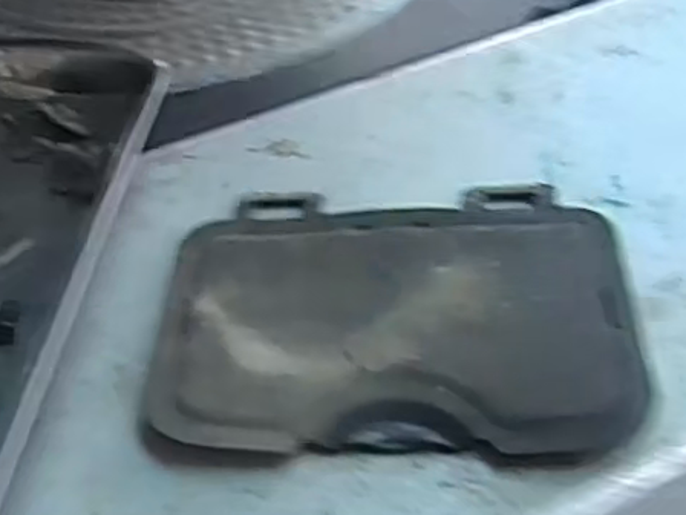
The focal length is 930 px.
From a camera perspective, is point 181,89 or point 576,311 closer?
point 576,311

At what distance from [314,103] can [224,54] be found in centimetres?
5.9

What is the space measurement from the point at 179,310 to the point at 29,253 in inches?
2.25

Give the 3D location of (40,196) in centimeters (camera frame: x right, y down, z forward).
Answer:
(-10.8, -2.2, 33.4)

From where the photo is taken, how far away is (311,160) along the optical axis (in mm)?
360

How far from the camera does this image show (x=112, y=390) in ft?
0.947

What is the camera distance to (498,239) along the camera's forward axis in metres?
0.311

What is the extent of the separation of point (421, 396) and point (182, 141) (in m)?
0.157

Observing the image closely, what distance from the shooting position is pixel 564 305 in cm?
29.0

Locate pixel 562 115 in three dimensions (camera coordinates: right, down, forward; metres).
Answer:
(0.088, -0.056, 0.371)

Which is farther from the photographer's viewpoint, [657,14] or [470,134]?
[657,14]

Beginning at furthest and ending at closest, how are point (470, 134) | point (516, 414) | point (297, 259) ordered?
point (470, 134) > point (297, 259) > point (516, 414)

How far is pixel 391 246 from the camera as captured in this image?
1.027 feet

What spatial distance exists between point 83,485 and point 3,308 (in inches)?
2.53

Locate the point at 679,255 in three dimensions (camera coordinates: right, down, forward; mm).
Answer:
(114, -1, 314)

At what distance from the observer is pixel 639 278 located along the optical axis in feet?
0.992

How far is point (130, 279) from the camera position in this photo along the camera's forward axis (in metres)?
0.320

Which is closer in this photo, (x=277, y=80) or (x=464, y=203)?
(x=464, y=203)

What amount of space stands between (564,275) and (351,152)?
0.340ft

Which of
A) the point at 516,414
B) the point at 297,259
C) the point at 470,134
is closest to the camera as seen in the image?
the point at 516,414

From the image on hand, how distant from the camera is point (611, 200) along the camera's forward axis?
336mm

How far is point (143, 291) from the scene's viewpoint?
318 mm

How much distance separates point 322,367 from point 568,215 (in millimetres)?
105
